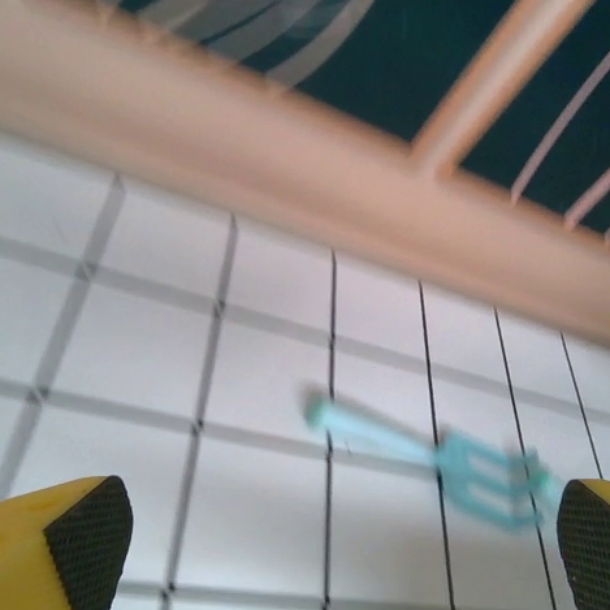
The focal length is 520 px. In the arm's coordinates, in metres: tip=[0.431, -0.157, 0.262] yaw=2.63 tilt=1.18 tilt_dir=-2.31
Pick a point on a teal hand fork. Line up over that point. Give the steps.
Teal hand fork: at (457, 455)
Where the gripper would land: below the picture
Error right in the picture ≈ 0.236 m
Error up in the picture ≈ 0.138 m
Picture right, in the arm's axes = (cos(yaw), sin(yaw)) = (cos(2.63), sin(2.63)) = (-0.872, 0.490)
Picture up, in the arm's axes = (-sin(yaw), cos(yaw)) = (-0.490, -0.872)
Move = error right × picture right + error up × picture up = 0.236 × (-0.872, 0.490) + 0.138 × (-0.490, -0.872) = (-0.273, -0.005) m
New position = tip + move = (0.431, -0.157) + (-0.273, -0.005) = (0.158, -0.162) m
Length of the move = √((-0.273)² + (-0.005)²) = 0.273 m
Lined up to begin with (within 0.02 m)? 0.273 ≥ 0.02, so no
